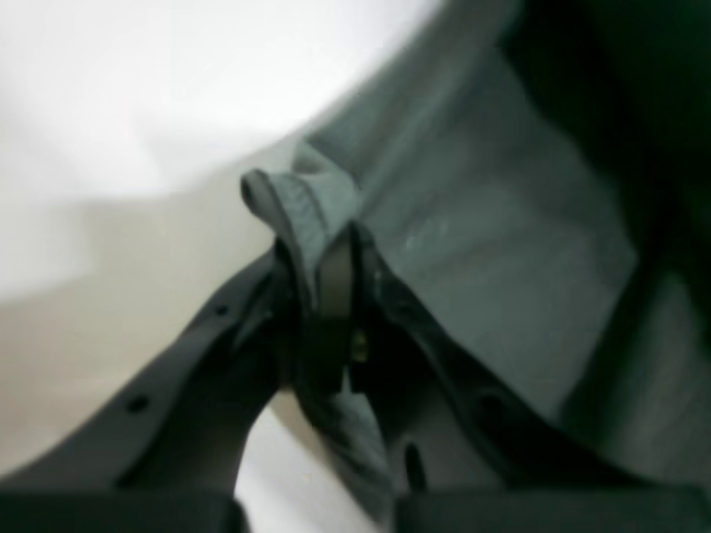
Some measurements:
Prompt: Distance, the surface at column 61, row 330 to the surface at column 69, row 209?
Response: That's roughly 39 millimeters.

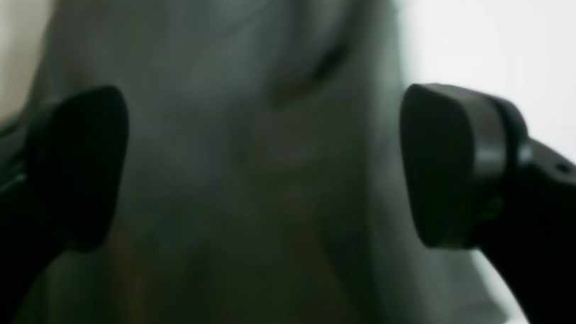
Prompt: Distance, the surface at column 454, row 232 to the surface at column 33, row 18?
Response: That's roughly 224 millimeters.

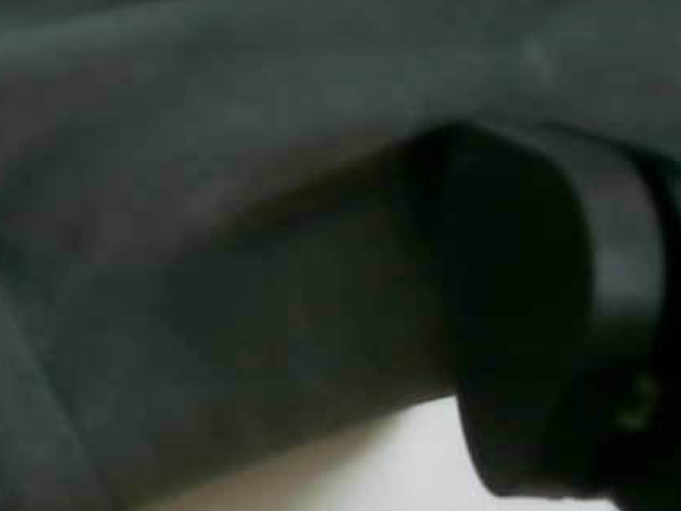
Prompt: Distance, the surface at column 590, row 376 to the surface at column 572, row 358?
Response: That's roughly 2 millimeters.

